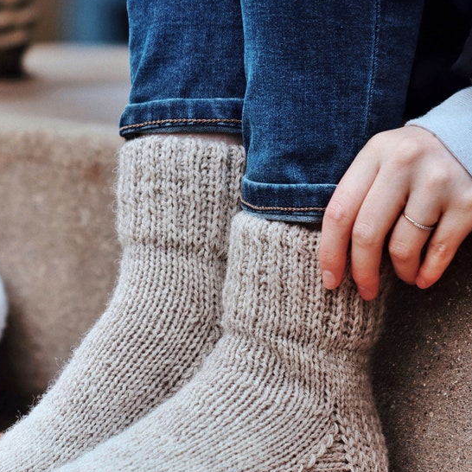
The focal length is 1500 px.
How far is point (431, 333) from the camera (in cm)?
106.5
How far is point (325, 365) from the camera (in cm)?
98.7
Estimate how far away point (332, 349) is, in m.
0.99
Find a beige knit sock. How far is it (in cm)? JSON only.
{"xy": [239, 414], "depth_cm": 97.4}
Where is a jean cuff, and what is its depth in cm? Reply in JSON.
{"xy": [181, 116], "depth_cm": 101.3}
